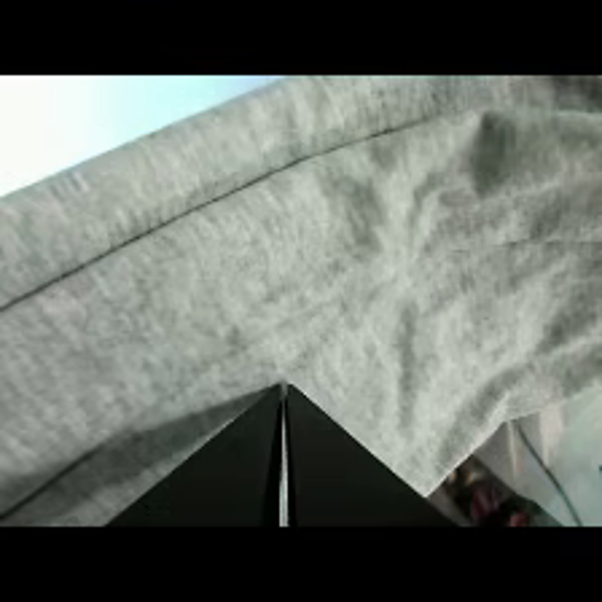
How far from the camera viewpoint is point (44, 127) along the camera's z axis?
11.8cm

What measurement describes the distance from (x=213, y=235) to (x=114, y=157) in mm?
27

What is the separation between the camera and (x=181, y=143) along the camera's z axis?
134mm

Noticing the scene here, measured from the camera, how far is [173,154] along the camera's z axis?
13.3 centimetres

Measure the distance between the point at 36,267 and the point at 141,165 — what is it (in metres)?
0.029

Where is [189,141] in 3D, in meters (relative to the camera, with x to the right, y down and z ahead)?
(-0.019, -0.036, 0.135)

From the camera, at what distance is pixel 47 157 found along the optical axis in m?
0.119

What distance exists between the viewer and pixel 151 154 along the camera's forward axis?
5.15 inches

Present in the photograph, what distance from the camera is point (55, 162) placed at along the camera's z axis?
12.1 centimetres

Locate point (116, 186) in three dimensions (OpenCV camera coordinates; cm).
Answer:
(-3.2, -2.5, 12.8)

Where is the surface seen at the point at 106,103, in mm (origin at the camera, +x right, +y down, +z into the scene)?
(-33, -40, 123)

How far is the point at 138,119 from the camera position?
0.416ft

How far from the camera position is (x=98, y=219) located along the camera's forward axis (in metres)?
0.127

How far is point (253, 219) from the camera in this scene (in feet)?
0.480
